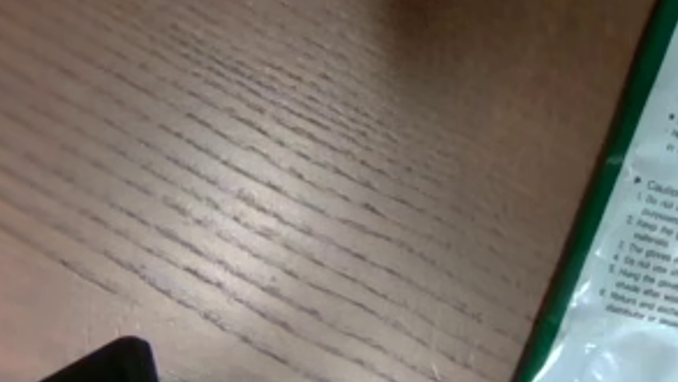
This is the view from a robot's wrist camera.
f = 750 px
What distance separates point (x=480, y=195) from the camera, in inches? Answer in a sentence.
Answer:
In this image, the depth of point (x=480, y=195) is roughly 8.0 inches.
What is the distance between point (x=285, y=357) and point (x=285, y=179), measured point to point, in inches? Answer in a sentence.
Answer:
Measured in 3D, the distance from point (x=285, y=357) to point (x=285, y=179) is 2.1 inches.
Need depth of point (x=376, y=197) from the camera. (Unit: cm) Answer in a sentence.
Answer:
Looking through the camera, point (x=376, y=197) is about 20.7 centimeters away.
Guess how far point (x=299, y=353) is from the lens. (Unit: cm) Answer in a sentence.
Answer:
Looking through the camera, point (x=299, y=353) is about 22.4 centimeters away.
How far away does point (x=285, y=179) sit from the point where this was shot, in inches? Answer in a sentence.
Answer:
From where the picture was taken, point (x=285, y=179) is about 8.2 inches away.
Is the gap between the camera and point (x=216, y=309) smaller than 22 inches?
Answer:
yes
